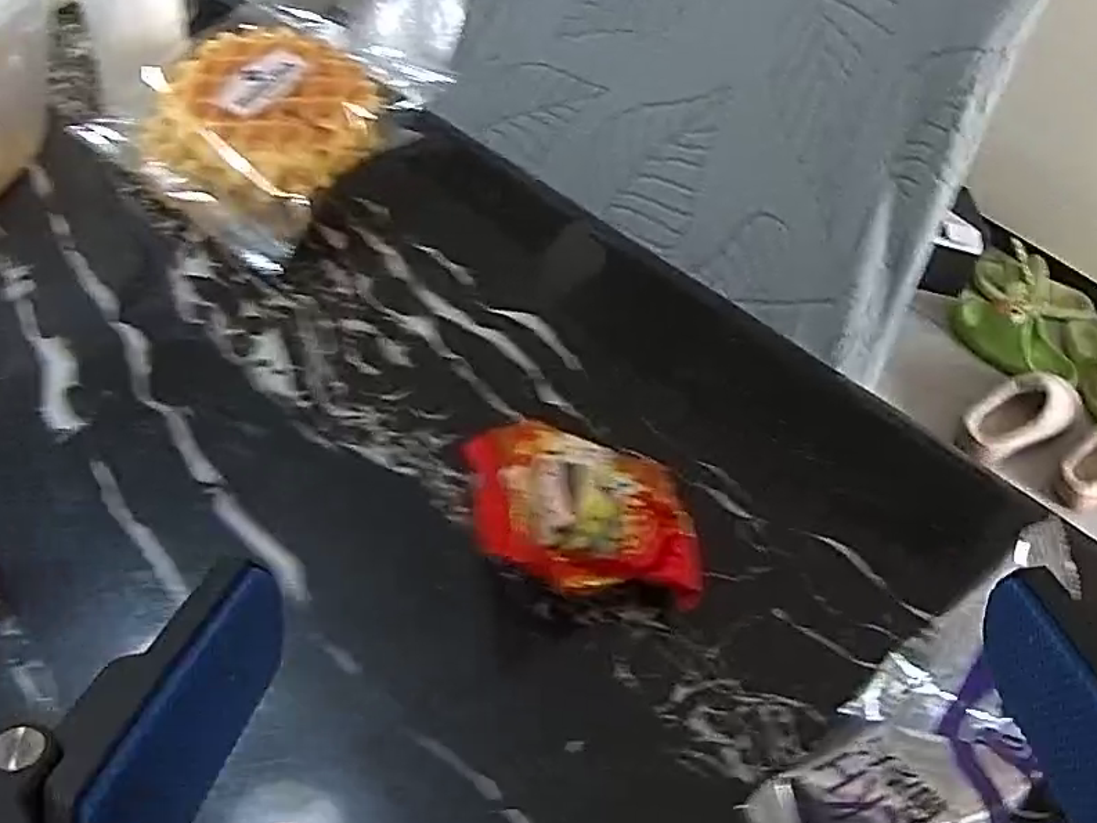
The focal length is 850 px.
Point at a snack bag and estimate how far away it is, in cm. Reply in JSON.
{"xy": [585, 516], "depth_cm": 21.0}
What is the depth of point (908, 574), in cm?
23.9
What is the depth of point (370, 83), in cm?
32.4
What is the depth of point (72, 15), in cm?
45.4
